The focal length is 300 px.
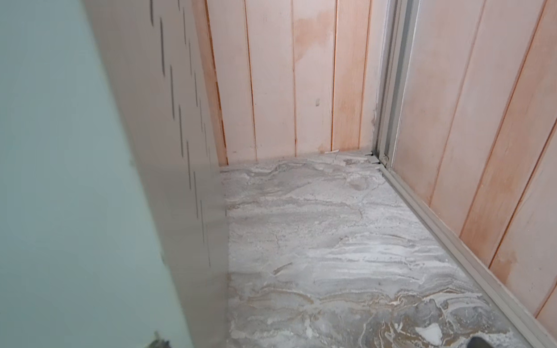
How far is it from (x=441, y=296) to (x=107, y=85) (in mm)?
297

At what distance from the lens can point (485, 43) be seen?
0.325 meters

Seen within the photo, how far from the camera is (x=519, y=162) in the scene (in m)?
0.293

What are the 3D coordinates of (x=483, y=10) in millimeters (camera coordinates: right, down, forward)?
(238, -177, 325)

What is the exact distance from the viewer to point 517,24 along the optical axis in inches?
11.16

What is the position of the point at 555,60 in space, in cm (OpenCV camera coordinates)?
(25.7, -9.9, 25.1)

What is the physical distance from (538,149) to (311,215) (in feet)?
0.834

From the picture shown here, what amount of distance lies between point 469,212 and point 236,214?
306mm

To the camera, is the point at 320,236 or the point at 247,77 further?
the point at 247,77

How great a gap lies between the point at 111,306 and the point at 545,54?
38.0 cm

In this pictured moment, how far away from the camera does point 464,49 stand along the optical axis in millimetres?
356

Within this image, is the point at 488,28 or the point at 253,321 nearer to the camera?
the point at 253,321

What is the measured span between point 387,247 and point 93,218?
0.290m

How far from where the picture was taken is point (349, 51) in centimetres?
47.9

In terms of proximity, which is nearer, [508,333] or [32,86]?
[32,86]

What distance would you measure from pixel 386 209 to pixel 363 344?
7.26 inches

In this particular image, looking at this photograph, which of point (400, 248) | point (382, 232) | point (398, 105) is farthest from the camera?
point (398, 105)

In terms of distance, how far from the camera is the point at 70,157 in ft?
0.312

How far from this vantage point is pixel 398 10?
1.460 ft

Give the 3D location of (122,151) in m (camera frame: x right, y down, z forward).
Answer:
(-0.045, -0.006, 0.096)

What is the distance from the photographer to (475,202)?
0.358m

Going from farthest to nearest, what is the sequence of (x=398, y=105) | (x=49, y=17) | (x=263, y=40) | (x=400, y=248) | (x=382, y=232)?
(x=398, y=105) → (x=263, y=40) → (x=382, y=232) → (x=400, y=248) → (x=49, y=17)

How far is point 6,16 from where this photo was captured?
0.078 meters
